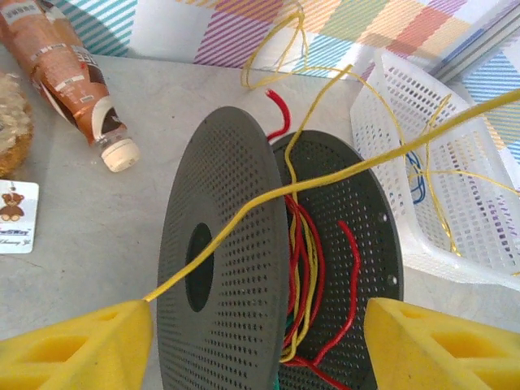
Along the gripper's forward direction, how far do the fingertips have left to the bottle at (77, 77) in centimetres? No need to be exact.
23
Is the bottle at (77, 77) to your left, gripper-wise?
yep
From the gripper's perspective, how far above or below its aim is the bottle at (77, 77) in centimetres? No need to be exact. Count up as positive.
+4
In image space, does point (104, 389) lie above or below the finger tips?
below
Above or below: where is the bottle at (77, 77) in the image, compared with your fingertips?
above
